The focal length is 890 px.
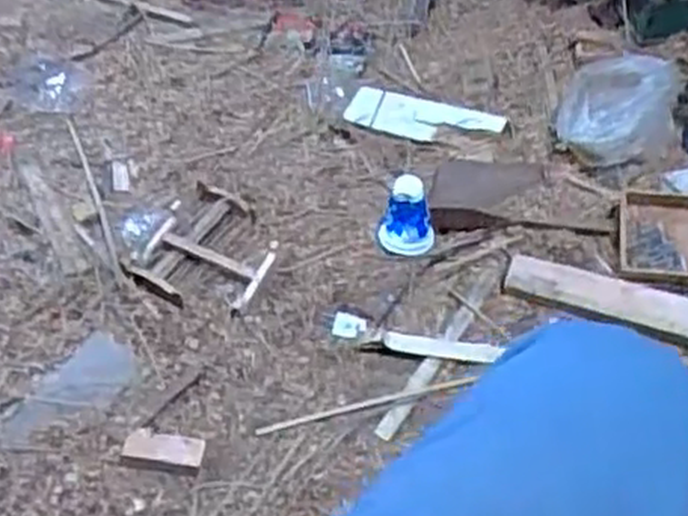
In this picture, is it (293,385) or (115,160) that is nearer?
(293,385)

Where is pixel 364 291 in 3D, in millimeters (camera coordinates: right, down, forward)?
(25, 40, 1074)

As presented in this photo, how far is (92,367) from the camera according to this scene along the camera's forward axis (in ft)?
3.364

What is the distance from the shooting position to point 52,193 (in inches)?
46.71

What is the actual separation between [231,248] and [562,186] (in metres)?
0.432

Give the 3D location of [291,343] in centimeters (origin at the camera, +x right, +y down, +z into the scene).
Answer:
(-5.9, 9.8, 105.0)

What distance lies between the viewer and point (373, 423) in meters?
0.984

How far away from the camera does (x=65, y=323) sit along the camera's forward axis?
1060 mm

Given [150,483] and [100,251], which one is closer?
[150,483]

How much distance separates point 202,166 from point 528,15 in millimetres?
567

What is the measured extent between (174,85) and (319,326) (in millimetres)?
459

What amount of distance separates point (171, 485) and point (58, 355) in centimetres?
21.2

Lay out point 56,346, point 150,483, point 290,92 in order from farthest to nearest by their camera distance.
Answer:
point 290,92
point 56,346
point 150,483

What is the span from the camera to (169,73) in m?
1.309

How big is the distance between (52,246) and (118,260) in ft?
0.303

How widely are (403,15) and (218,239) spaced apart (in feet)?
1.608

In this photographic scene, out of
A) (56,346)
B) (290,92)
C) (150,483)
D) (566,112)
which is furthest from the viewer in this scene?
(290,92)

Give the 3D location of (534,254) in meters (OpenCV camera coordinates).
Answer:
(0.235, -0.005, 1.086)

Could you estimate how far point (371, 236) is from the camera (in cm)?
111.5

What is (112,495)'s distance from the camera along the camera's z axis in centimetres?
93.5

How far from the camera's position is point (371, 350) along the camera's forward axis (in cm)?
103.8

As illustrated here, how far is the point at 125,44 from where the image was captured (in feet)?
4.444
